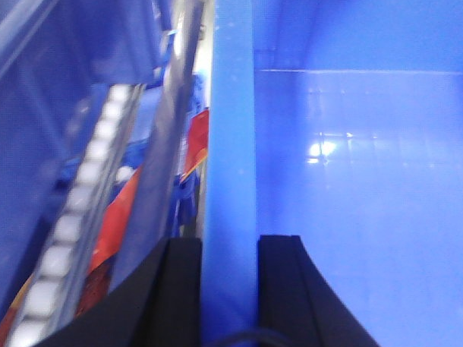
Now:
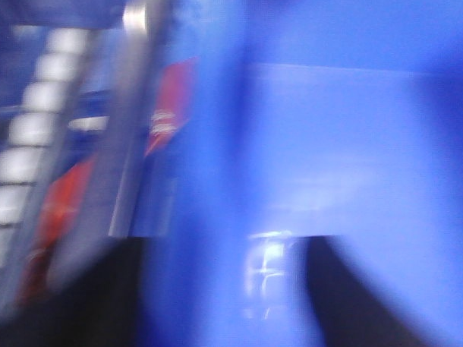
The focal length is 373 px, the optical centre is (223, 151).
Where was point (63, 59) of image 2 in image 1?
[113, 116]
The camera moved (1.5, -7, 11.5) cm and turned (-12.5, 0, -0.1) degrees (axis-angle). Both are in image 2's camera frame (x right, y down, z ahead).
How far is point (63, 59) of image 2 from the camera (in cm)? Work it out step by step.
Same point in image 1: (113, 116)
Lens distortion: small
Without the rotation = (113, 116) rotated by (12.5, 0, 0.1) degrees = (108, 31)
Disparity in x = 108 - 63 = 45 px
Pixels from centre = 108 - 223 = -115 px
Depth = (focal length * move right - pixels from centre * move ahead) / disparity = (373 * 1.5 - (-115) * 11.5) / 45 = (559.5 - (-1322.5)) / 45 = 1882 / 45 = 41.8 cm
